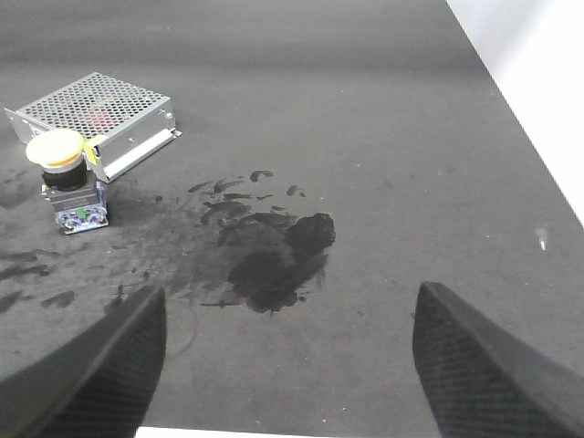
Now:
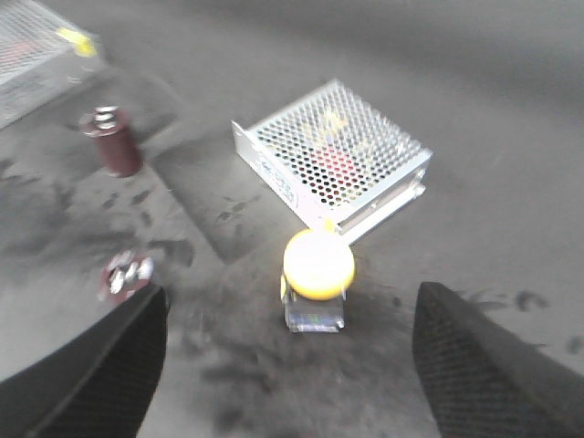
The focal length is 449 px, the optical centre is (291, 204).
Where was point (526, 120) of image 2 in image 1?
[258, 83]
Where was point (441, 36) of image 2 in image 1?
[195, 50]
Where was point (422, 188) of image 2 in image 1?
[179, 131]
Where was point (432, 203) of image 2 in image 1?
[188, 138]
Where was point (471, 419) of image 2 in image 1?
on the gripper
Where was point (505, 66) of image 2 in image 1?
[243, 58]
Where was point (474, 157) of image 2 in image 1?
[220, 109]
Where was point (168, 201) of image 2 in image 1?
out of view
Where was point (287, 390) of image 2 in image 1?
[64, 269]
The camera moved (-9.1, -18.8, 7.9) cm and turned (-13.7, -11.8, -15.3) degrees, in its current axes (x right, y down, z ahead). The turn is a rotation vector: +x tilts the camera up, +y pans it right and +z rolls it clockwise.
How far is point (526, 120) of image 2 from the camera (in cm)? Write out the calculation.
Same point in image 1: (258, 83)
Lens distortion: small
Without the rotation = (258, 83) rotated by (13.7, 11.8, 15.3) degrees = (404, -36)
Parallax in y = -36 - 120 = -156 px
Pixels from centre = -36 - 204 = -240 px
Depth = (focal length * move down - pixels from centre * move ahead) / parallax = (449 * (-18.8) - (-240) * 7.9) / (-156) = (-8441.2 - (-1896)) / (-156) = -6545.2 / (-156) = 42.0 cm
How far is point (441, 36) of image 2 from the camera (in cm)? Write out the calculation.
Same point in image 1: (195, 50)
Lens distortion: small
Without the rotation = (195, 50) rotated by (13.7, 11.8, 15.3) degrees = (346, -90)
Parallax in y = -90 - 36 = -126 px
Pixels from centre = -90 - 204 = -294 px
Depth = (focal length * move down - pixels from centre * move ahead) / parallax = (449 * (-18.8) - (-294) * 7.9) / (-126) = (-8441.2 - (-2322.6)) / (-126) = -6118.6 / (-126) = 48.6 cm
